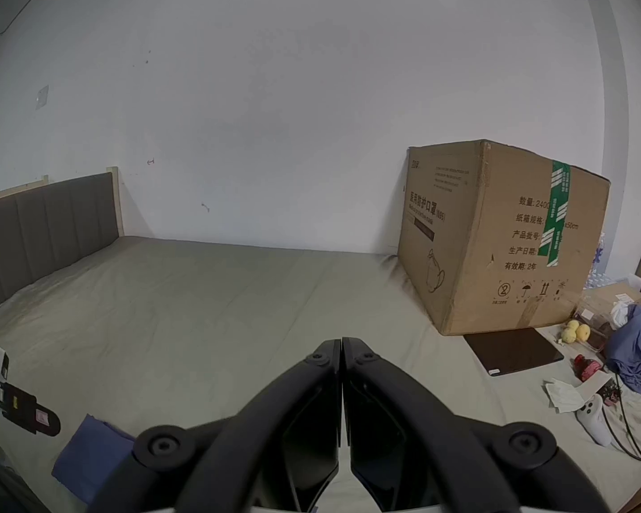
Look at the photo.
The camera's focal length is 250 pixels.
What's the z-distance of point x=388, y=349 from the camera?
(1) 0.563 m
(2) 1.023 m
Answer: 1
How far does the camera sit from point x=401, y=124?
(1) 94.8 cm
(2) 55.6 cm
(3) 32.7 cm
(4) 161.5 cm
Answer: 1
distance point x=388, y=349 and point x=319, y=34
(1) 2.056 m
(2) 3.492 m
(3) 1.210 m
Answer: 3
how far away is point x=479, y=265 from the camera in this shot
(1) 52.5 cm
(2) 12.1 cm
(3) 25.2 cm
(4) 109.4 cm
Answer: 1
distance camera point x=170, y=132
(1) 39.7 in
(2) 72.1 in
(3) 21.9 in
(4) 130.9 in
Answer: 1
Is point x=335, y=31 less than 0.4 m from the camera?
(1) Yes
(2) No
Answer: 2
